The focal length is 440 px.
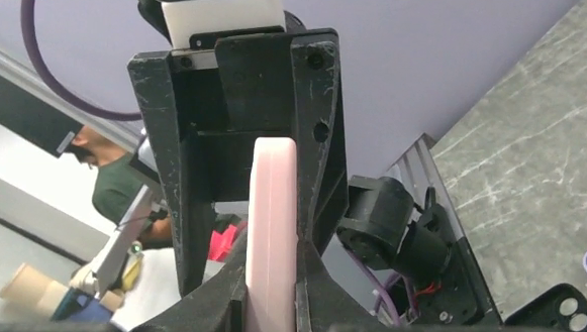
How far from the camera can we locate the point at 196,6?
0.208m

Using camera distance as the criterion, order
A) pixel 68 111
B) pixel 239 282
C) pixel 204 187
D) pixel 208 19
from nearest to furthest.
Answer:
pixel 239 282, pixel 208 19, pixel 204 187, pixel 68 111

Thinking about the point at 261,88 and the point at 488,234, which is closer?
the point at 261,88

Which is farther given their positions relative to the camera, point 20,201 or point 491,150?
point 20,201

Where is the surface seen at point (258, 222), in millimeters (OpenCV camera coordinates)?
(-9, 14, 108)

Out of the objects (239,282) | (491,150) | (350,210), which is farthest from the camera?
(491,150)

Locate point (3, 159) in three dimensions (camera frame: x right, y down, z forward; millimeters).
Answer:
(-2015, -41, 3042)

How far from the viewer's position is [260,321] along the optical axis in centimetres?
9.4

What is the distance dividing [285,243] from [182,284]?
11.9 cm

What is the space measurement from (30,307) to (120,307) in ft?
1.706

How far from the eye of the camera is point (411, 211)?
0.473m

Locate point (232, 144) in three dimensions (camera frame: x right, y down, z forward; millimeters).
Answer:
(-32, -11, 236)

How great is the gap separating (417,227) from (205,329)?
1.482 ft

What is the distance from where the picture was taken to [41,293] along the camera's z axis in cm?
265.4

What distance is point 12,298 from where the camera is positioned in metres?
2.627

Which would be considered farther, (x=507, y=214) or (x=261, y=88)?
(x=507, y=214)

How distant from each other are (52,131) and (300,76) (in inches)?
32.56

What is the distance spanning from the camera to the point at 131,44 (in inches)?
27.49

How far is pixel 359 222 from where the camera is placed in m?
0.452

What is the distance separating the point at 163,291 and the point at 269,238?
3.123 metres

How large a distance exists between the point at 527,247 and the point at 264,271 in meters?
0.409

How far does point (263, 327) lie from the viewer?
93 mm

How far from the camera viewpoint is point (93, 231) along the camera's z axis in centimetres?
307.4
